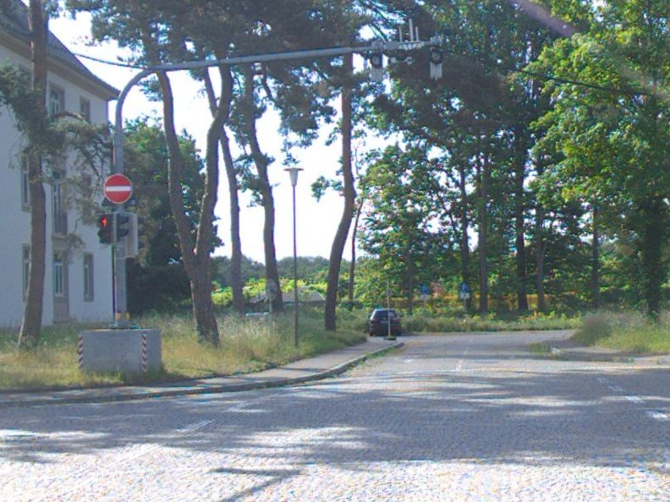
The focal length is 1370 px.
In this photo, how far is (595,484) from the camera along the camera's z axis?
36.6 ft

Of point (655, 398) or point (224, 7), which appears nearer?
point (655, 398)

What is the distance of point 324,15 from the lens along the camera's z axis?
33.9 metres

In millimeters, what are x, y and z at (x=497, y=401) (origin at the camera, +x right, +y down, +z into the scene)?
(2519, 2235, 21173)

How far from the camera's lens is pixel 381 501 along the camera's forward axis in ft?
35.2

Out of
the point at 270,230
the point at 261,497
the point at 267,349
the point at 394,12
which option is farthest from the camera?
the point at 270,230

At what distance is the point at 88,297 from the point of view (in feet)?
218

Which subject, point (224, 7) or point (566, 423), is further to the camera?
point (224, 7)

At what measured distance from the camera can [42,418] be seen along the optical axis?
2079 cm

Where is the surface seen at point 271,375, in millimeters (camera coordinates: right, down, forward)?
(-1451, 2750, 31967)

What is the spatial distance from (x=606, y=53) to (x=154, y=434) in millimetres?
25087

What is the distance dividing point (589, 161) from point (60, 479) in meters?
33.0

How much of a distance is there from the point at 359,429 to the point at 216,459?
9.80 ft

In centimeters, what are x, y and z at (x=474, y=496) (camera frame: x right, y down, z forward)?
(109, 186, 1072)

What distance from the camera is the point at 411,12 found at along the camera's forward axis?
57957 mm

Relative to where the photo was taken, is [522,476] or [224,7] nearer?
[522,476]

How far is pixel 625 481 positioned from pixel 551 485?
0.64 metres

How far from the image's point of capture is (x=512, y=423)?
1701 cm

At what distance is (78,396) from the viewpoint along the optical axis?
26.6 metres

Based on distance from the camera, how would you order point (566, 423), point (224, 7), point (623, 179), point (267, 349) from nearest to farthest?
point (566, 423) < point (224, 7) < point (267, 349) < point (623, 179)

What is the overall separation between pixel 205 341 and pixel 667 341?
12.9m

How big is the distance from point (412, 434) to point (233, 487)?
4276 mm

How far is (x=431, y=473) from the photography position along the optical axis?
12.3 metres
